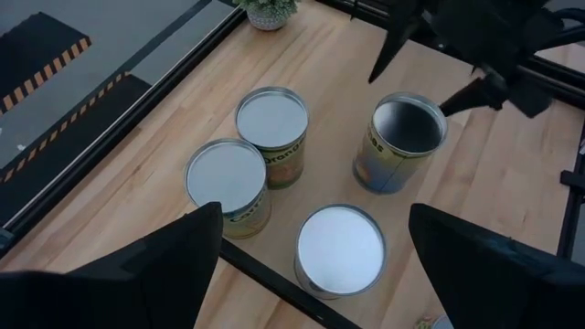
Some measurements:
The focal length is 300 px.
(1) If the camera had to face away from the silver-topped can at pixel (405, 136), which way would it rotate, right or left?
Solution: left
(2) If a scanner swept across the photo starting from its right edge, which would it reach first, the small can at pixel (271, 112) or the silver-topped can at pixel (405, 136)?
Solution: the silver-topped can
